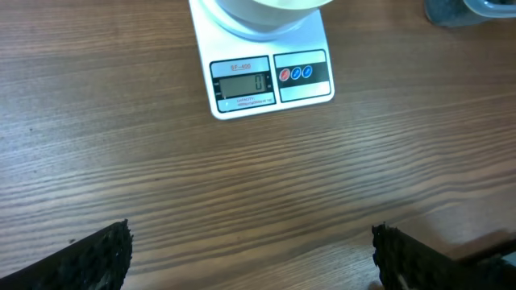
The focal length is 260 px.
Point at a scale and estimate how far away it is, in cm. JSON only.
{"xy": [266, 64], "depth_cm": 29.2}
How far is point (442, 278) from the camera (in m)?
0.065
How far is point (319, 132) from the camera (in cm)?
32.9
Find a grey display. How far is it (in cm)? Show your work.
Position in the image: (246, 84)
Edges: (221, 88), (264, 82)
Size in the image = √((264 − 221)² + (88 − 82)²) = 43 px
True size ≈ 4.9 cm
Depth = focal length × true size ÷ size in the image = 260 × 4.9 ÷ 43 = 29.6 cm
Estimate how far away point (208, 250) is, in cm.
28.6
